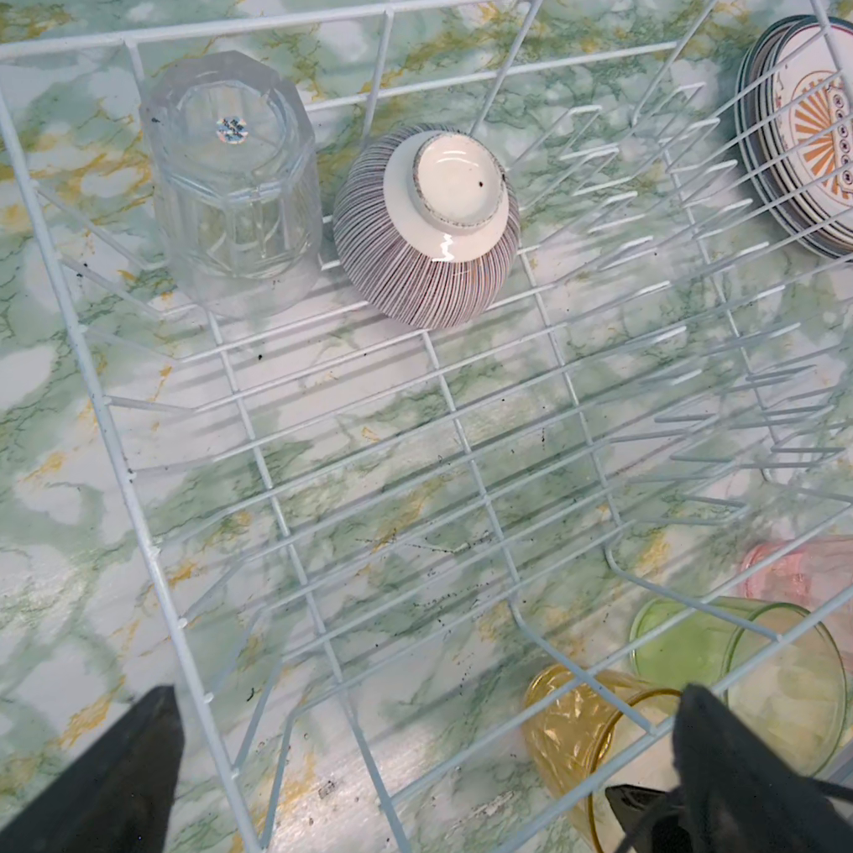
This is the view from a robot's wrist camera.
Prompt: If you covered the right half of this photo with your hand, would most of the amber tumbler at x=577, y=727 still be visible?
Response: No.

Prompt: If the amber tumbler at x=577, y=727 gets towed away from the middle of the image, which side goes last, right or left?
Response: Left.

